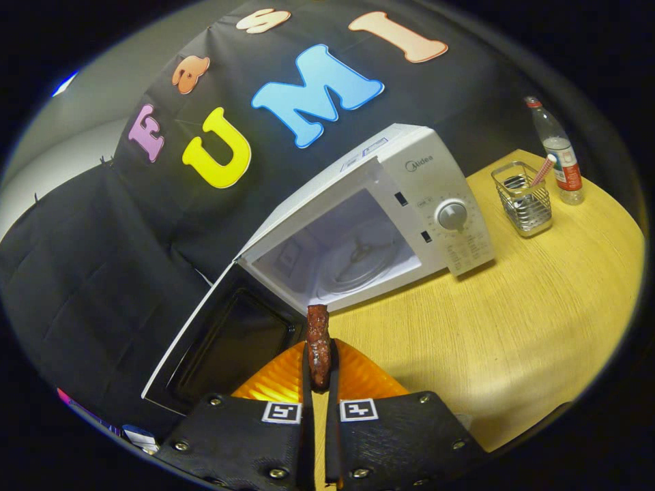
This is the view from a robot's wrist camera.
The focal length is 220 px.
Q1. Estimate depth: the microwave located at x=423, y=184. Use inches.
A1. 8.5

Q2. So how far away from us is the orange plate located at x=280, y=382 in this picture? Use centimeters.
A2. 7.9

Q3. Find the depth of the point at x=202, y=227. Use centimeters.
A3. 88.3

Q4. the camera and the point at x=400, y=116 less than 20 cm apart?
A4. no

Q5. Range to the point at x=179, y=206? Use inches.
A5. 33.4

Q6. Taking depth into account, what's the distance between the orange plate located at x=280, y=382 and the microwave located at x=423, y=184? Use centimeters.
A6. 23.3

